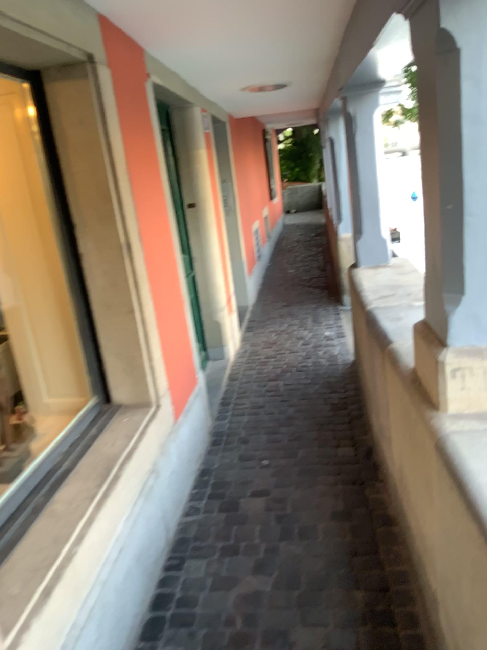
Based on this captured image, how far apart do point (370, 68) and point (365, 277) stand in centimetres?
117

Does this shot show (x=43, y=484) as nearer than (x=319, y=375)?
Yes

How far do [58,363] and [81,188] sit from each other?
810 mm

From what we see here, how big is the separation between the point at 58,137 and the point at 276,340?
296 centimetres

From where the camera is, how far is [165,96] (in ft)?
11.5

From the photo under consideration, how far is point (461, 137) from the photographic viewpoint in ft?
4.37

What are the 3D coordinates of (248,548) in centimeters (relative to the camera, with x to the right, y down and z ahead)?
(2, 90, 214)

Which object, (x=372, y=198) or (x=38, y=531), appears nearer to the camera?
(x=38, y=531)

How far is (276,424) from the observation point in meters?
3.18

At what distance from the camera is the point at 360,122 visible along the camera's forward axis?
3.37 m

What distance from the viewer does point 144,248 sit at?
7.66 feet

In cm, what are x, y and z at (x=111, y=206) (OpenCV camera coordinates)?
(-52, -46, 210)

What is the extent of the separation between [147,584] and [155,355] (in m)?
0.89

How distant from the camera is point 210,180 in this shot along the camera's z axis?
4336 millimetres

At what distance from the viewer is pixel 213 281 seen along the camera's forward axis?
4.23 metres

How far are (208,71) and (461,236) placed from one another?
243cm

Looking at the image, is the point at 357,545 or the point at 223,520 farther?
the point at 223,520

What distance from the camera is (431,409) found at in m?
1.53

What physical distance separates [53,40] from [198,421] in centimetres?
195

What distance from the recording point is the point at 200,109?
426cm

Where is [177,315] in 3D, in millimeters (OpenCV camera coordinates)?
(-349, -43, 2799)

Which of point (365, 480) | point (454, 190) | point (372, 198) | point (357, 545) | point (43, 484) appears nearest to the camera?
point (454, 190)

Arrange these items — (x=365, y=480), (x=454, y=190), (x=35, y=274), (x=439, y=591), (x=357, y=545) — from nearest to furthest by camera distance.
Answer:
(x=454, y=190)
(x=439, y=591)
(x=357, y=545)
(x=35, y=274)
(x=365, y=480)
